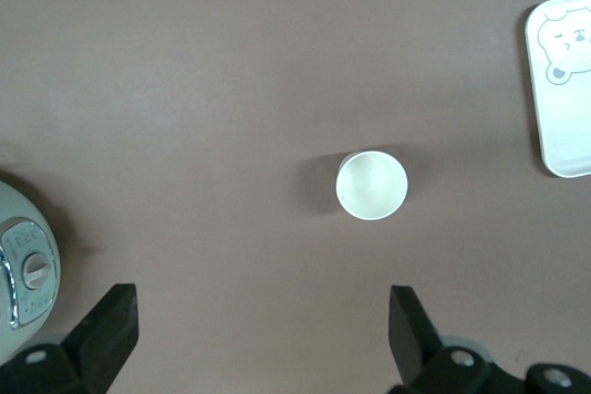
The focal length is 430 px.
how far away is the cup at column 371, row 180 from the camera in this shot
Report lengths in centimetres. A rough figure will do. about 50 centimetres
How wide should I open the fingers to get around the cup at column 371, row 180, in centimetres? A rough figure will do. about 8 centimetres
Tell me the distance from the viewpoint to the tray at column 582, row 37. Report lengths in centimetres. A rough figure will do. about 52 centimetres
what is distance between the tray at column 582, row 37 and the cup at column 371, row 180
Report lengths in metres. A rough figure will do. about 0.32 metres
